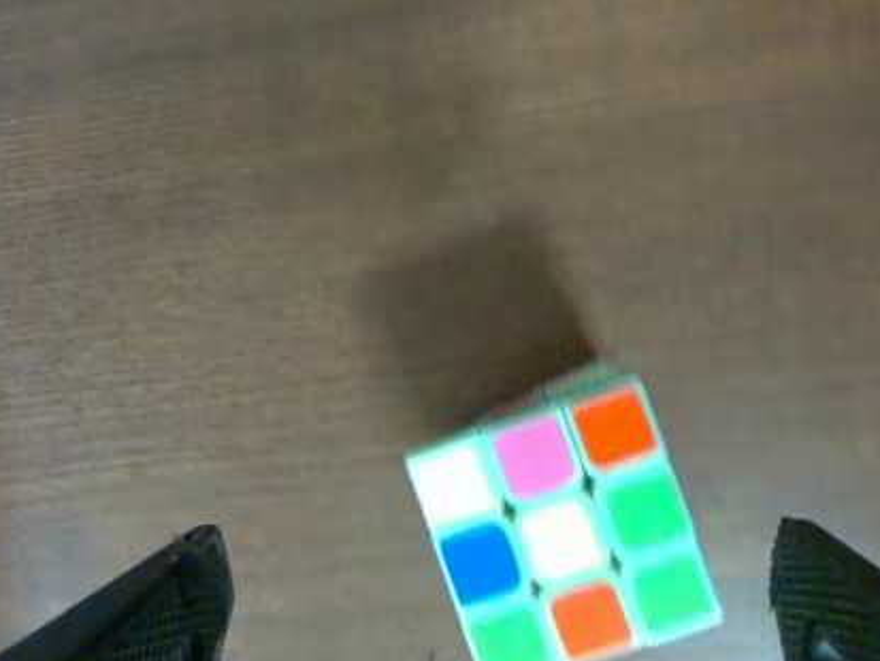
Input: Work out how far left or right the cube @ (546, 491) is from the claw.
Output: 1.3cm right
Input: Along the approach direction, how far must the gripper still advance to reach the cube @ (546, 491)?
Output: 4.5cm
